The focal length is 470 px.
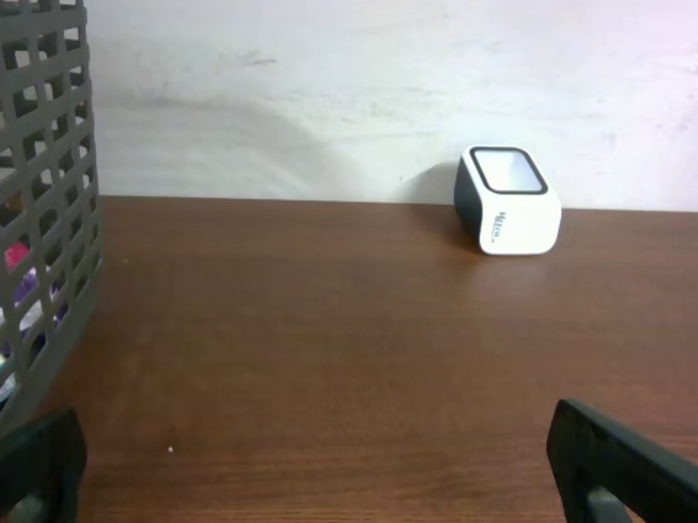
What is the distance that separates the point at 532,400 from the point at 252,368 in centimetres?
20.4

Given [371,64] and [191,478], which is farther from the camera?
[371,64]

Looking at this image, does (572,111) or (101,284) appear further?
(572,111)

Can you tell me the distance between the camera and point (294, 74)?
54.9cm

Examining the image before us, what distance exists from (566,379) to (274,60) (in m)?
0.443

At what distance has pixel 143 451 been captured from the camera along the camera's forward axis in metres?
0.275

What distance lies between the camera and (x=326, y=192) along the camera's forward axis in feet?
2.059

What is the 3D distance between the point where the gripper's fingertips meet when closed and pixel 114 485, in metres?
0.222

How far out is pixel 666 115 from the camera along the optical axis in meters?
0.618

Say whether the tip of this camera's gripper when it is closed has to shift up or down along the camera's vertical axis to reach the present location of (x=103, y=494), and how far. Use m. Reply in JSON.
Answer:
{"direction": "down", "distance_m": 0.095}

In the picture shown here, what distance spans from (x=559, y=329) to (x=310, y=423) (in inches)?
9.59

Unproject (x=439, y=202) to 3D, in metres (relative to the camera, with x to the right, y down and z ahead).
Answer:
(0.122, -0.080, 0.650)

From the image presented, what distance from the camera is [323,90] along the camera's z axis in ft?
1.840

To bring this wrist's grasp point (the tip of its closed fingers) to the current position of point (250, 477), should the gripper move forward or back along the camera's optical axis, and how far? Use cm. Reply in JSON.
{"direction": "forward", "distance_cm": 17.4}

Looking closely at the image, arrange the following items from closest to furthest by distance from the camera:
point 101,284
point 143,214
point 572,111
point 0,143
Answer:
point 0,143 → point 101,284 → point 143,214 → point 572,111

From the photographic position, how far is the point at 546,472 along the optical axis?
0.293 m

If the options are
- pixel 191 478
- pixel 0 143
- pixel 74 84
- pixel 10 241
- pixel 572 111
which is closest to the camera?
pixel 0 143

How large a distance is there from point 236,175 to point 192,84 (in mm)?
119

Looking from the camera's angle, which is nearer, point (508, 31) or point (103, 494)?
point (103, 494)

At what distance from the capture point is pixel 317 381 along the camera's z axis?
340mm

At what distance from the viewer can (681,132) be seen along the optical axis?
63.2cm

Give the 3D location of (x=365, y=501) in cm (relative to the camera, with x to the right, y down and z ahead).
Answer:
(0.9, 13.5, 26.4)

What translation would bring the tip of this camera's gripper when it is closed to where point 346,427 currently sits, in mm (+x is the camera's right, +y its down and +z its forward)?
(5, 74, 211)

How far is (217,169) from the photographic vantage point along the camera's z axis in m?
0.597

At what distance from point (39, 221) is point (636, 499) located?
12.99 inches

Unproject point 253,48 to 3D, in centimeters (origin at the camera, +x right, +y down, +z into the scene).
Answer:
(-10.9, -24.3, 53.0)

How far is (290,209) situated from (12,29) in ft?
1.270
